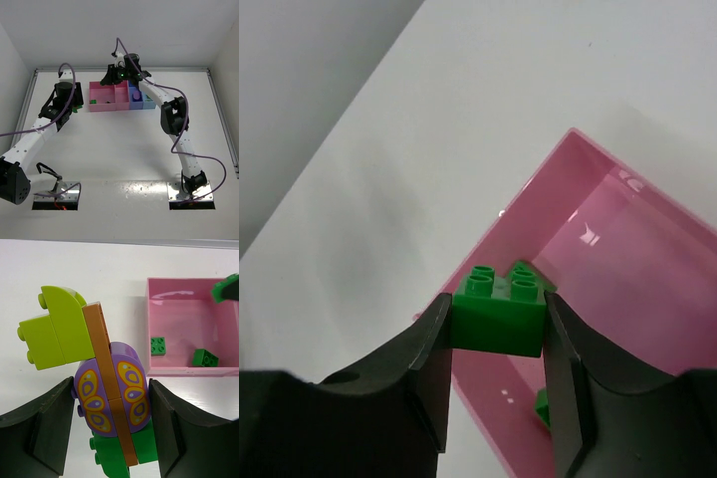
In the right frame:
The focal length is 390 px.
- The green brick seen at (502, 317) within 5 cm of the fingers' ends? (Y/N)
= Y
